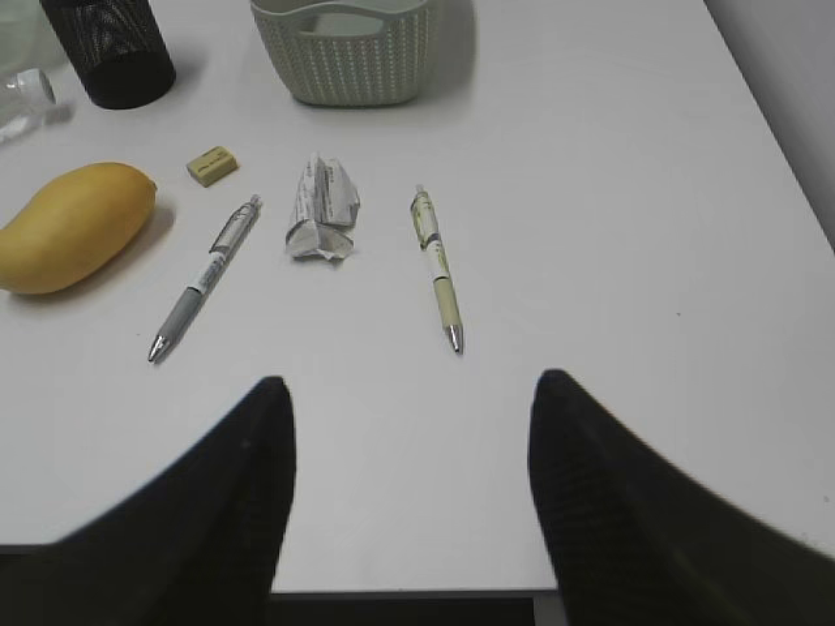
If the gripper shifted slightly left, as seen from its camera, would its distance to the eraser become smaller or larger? smaller
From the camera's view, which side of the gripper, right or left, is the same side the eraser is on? left
